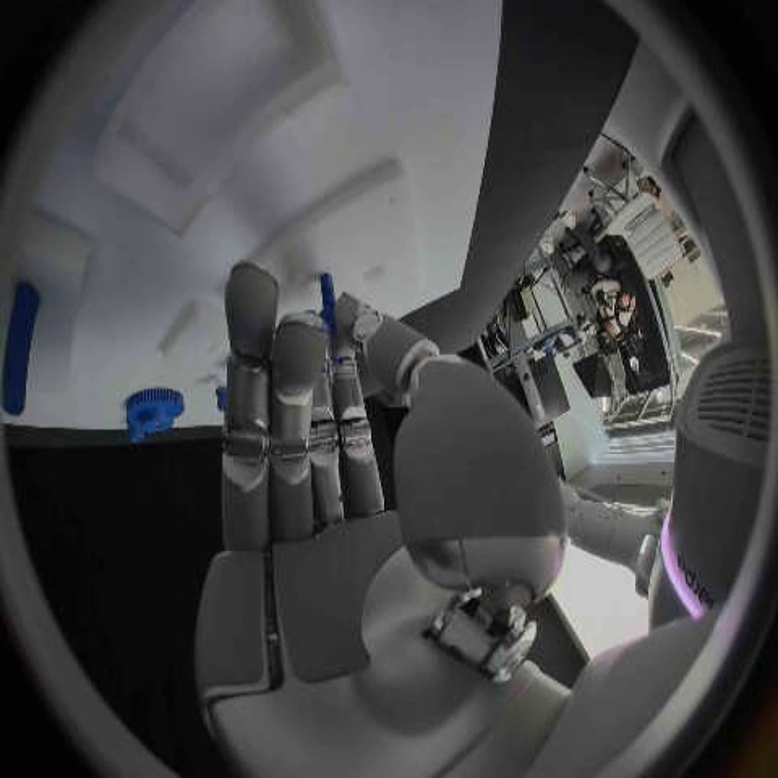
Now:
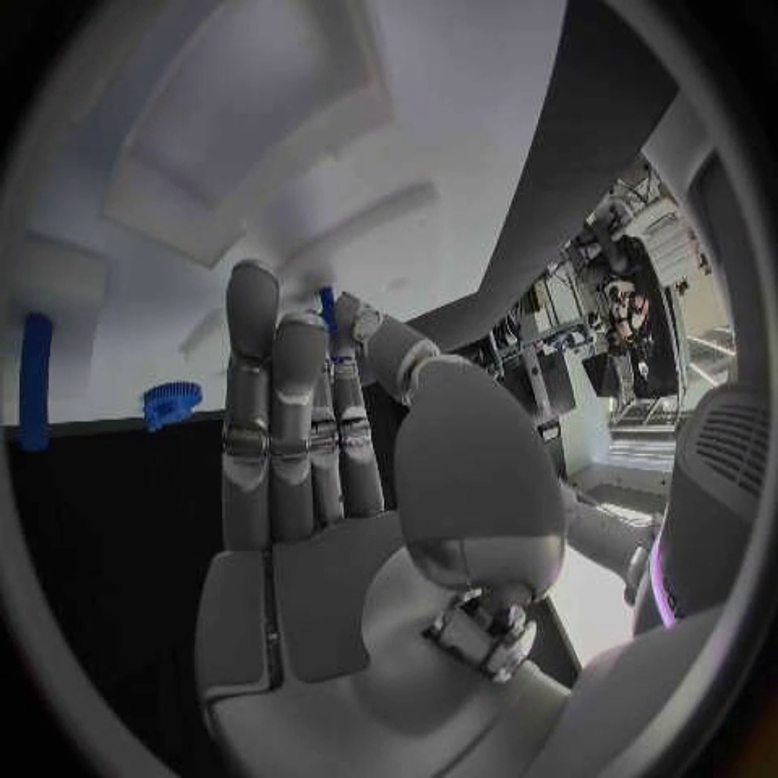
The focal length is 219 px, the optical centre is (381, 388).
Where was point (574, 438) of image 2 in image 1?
[571, 441]
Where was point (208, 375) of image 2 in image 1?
[190, 382]
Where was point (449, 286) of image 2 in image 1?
[429, 279]
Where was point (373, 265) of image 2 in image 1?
[348, 250]
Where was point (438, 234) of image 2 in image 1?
[410, 216]
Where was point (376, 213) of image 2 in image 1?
[347, 192]
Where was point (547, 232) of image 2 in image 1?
[521, 217]
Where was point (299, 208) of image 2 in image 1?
[272, 186]
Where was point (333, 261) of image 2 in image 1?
[308, 245]
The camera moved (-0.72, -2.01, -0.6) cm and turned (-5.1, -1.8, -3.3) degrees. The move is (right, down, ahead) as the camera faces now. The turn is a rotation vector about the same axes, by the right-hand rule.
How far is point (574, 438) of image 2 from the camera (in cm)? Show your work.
Match in image 1: (571, 441)
Lens distortion: too large to triangulate
Depth ≈ 269.4 cm
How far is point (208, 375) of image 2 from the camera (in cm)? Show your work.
Match in image 1: (190, 382)
Lens distortion: too large to triangulate
Depth ≈ 16.7 cm
